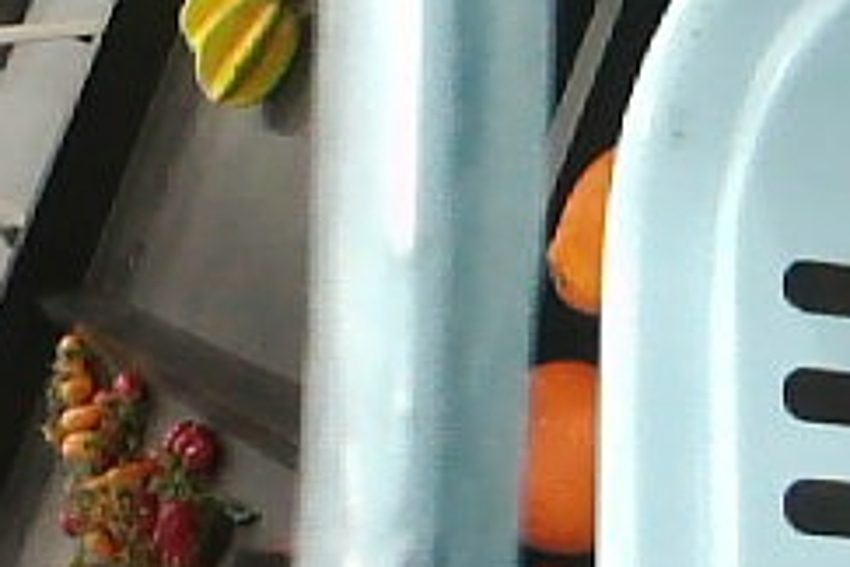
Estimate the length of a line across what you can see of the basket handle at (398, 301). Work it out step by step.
Real span ≈ 1.1 cm
Edges: (309, 297), (536, 308)
Apparent span = √((536 − 309)² + (308 − 297)²) = 227 px
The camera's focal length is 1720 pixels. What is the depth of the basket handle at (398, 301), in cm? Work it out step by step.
Depth = focal length × real span / apparent span = 1720 × 1.1 / 227 = 8.3 cm
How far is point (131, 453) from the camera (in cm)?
132.8
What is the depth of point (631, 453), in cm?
25.2
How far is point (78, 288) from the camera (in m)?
1.545
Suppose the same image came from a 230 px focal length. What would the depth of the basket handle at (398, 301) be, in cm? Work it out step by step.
Depth = focal length × real span / apparent span = 230 × 1.1 / 227 = 1.1 cm
